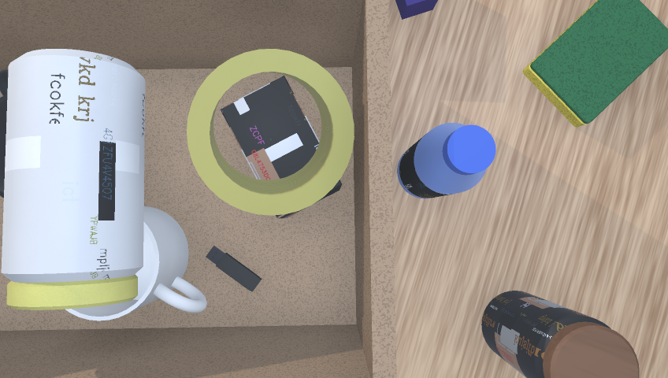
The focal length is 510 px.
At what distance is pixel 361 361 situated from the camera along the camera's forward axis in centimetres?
33.7

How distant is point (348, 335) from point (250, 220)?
0.437 feet

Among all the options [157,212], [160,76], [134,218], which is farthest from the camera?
[160,76]

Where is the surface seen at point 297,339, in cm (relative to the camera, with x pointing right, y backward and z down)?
(-2.9, -40.1, 11.9)

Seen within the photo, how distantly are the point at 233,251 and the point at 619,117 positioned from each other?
1.229ft

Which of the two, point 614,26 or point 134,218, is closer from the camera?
point 134,218

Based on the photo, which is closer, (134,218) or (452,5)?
(134,218)

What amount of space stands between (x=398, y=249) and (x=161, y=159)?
229 millimetres

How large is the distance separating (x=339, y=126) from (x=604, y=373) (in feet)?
0.741

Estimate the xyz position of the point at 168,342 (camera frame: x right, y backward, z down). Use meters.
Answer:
(-0.130, -0.397, 0.120)

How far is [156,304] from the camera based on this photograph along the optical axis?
450 mm

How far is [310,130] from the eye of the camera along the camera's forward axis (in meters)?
0.374

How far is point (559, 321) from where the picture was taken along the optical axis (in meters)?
0.335

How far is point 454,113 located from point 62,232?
0.334 meters

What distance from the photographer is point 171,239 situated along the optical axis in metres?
0.411

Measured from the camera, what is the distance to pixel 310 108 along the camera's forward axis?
0.462 meters

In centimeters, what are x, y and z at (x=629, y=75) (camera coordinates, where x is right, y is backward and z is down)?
(26.0, -44.5, -9.9)

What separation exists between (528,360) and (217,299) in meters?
0.260

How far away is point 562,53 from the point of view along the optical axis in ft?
1.462

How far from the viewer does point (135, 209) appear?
0.311 metres

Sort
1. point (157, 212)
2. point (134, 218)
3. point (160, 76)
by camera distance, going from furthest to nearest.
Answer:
point (160, 76) > point (157, 212) > point (134, 218)

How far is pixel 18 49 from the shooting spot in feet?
1.322
